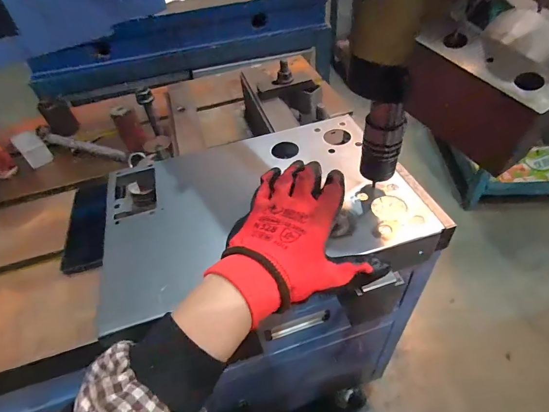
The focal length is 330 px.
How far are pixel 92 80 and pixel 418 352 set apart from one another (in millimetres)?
1374

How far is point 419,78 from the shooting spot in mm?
186

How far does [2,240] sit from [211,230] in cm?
40.4

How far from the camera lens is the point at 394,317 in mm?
620

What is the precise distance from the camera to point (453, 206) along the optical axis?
4.561ft

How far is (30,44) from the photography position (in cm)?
90.4

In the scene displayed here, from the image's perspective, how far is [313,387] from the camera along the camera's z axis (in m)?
0.861

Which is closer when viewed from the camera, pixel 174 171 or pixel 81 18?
pixel 174 171

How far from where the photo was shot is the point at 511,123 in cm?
15.4

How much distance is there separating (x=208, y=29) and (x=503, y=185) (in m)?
1.185

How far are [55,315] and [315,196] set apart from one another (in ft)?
1.316

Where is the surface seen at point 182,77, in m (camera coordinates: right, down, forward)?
(-0.328, -0.458, 1.186)

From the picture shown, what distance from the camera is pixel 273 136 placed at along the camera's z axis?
0.417 metres

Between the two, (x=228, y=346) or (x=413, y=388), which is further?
(x=413, y=388)

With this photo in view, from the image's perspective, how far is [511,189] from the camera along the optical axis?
1.220 meters

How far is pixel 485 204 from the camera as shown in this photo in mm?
1290

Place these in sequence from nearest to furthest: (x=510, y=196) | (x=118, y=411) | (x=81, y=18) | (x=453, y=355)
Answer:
1. (x=118, y=411)
2. (x=81, y=18)
3. (x=453, y=355)
4. (x=510, y=196)

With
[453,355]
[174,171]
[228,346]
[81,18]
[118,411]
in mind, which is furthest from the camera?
[453,355]

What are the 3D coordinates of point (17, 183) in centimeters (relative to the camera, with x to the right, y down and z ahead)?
(-50.9, -4.4, 65.3)

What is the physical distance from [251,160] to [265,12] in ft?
2.935

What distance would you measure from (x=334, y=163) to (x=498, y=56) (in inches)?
8.47

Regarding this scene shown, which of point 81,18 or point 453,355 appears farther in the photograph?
point 453,355

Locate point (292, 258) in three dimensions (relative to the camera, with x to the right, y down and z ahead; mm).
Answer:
(13, 38, 247)
